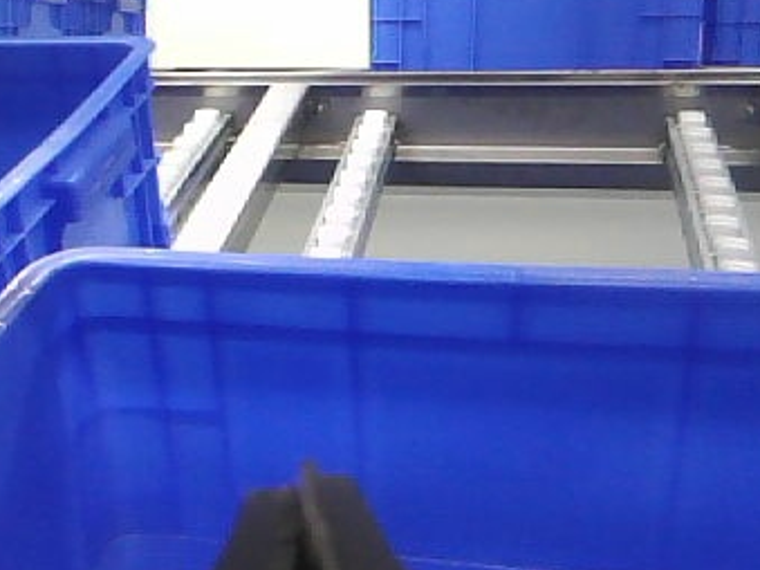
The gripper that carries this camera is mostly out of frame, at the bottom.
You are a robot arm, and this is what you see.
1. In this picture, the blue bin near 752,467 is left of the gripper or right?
Right.
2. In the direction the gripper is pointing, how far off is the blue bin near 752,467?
29.3 cm.
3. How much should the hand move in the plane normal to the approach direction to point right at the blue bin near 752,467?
Right: 19.0 cm; down: 16.5 cm.
